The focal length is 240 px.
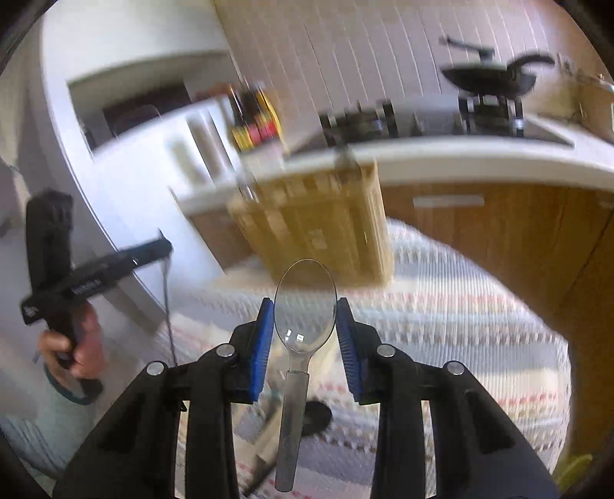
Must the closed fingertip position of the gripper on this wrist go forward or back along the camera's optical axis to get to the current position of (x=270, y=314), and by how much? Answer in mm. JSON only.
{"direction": "back", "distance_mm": 23}

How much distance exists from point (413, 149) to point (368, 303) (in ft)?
0.902

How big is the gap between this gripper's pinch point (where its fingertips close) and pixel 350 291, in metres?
0.185

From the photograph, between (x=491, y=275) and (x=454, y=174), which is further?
(x=491, y=275)

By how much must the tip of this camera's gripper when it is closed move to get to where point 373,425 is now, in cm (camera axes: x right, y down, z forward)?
(6.0, 12.6, 3.8)

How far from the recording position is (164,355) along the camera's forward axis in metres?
0.320

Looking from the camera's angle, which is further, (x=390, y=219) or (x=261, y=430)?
(x=390, y=219)

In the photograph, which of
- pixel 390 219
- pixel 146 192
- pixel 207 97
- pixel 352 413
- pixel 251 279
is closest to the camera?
pixel 352 413

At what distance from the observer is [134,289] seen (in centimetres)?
59.6

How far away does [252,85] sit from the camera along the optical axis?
0.758 metres

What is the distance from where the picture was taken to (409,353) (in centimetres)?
21.0

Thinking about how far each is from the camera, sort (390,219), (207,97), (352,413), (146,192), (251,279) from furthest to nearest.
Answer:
(207,97), (146,192), (390,219), (251,279), (352,413)

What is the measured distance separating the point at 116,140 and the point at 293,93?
0.720 m

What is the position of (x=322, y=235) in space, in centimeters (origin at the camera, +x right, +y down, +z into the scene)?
(1.8, -1.6, 26.0)

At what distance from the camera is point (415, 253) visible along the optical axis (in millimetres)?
312

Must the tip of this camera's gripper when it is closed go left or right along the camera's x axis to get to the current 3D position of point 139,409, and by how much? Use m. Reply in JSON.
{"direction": "left", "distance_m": 0.053}

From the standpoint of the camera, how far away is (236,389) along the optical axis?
0.203ft

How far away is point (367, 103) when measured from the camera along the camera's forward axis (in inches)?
30.74

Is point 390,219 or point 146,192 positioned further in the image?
point 146,192

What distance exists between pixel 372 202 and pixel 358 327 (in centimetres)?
15.4

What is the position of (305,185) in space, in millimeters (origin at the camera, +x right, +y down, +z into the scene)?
(-2, -85, 305)

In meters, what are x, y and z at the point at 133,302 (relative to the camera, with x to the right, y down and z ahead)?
(-0.724, 0.220, 0.778)

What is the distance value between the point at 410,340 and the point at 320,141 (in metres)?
0.517

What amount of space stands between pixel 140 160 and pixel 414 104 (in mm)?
941

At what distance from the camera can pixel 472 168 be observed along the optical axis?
0.304 metres

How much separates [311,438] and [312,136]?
2.315ft

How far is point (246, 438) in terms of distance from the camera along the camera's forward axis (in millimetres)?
188
